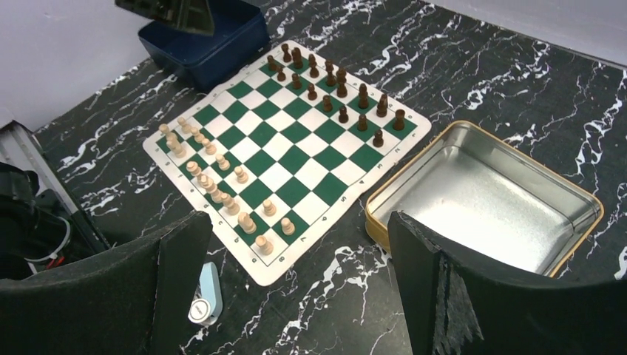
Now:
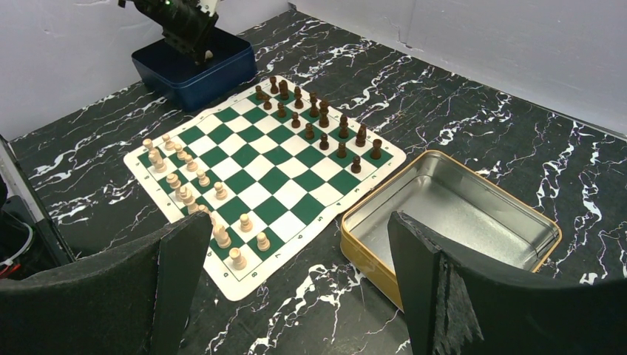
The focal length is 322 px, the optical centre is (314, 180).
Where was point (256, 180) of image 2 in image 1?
[276, 161]
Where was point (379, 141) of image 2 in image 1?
[402, 111]
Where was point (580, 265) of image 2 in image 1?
[621, 237]
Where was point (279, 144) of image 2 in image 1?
[297, 119]
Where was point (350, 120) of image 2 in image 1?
[369, 87]
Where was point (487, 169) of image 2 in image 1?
[520, 135]
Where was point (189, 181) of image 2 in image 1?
[209, 165]
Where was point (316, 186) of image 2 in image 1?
[338, 164]
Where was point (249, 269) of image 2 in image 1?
[276, 254]
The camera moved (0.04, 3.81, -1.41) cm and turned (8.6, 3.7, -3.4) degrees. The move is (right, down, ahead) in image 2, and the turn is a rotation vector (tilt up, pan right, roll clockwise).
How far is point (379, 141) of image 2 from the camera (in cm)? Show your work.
Same point in image 1: (402, 111)
Lens distortion: small
Without the rotation = (402, 111) rotated by (-8.6, -3.7, 3.4) degrees = (381, 166)
Parallax in y = 166 − 141 = 25 px
Pixels from centre = 166 − 180 = -14 px
Depth = (focal length × move down − pixels from centre × move ahead) ÷ parallax = (322 × 3.81 − (-14) × (-1.41)) ÷ 25 = (1226.82 − 19.74) ÷ 25 = 1207.08 ÷ 25 = 48.3 cm
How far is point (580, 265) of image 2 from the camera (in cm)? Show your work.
Same point in image 1: (621, 237)
Lens distortion: small
Without the rotation = (621, 237) rotated by (-8.6, -3.7, 3.4) degrees = (590, 301)
Parallax in y = 301 − 265 = 36 px
Pixels from centre = 301 − 180 = 121 px
Depth = (focal length × move down − pixels from centre × move ahead) ÷ parallax = (322 × 3.81 − 121 × (-1.41)) ÷ 36 = (1226.82 − (-170.61)) ÷ 36 = 1397.43 ÷ 36 = 38.8 cm
